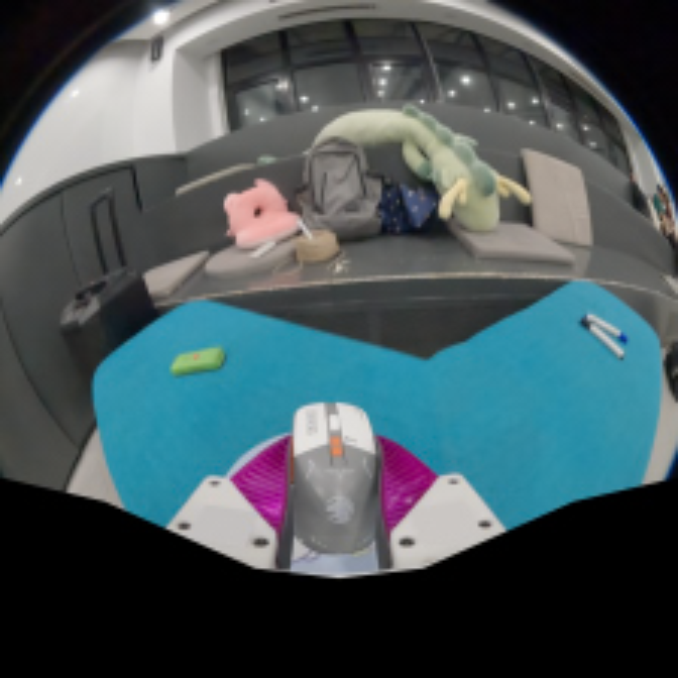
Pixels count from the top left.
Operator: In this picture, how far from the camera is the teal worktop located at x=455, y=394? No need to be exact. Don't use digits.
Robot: thirty-two centimetres
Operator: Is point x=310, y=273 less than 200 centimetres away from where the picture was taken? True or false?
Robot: true
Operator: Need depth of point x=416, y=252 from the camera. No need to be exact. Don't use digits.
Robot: eighty-one centimetres
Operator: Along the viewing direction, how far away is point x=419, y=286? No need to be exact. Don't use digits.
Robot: sixty-seven centimetres
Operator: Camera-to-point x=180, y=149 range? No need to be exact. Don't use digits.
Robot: one hundred thirty-four centimetres
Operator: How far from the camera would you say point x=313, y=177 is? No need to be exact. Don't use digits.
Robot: eighty-nine centimetres
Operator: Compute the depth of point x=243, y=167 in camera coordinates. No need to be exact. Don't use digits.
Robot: one hundred five centimetres
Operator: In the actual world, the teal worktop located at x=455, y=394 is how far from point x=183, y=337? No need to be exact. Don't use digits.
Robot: fifty-eight centimetres
